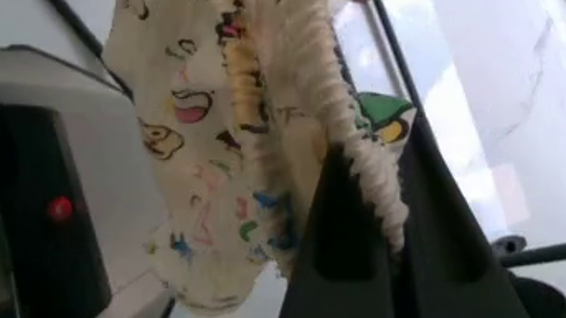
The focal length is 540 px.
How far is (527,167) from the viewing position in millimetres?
1256

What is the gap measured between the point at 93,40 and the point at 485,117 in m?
0.881

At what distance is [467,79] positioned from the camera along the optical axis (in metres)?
1.269

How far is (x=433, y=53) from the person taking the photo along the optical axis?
125.7cm

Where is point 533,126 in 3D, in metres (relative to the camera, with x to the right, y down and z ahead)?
(0.634, -0.083, 1.294)

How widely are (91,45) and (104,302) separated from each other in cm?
49.6

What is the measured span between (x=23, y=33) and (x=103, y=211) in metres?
0.437

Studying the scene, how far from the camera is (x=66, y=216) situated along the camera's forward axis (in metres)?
0.671

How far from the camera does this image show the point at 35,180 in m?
0.673

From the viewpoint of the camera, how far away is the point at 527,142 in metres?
1.273

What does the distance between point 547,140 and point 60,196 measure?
1125 millimetres

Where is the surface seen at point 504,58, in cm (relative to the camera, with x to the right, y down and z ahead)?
(57.0, -25.9, 131.9)

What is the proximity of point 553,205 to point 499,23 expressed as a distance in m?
0.486

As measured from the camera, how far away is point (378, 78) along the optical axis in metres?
1.188

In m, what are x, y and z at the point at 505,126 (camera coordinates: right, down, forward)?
(0.548, -0.081, 1.267)

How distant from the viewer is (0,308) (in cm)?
41.3

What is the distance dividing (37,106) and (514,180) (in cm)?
102.2

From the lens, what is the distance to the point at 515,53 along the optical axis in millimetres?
1335
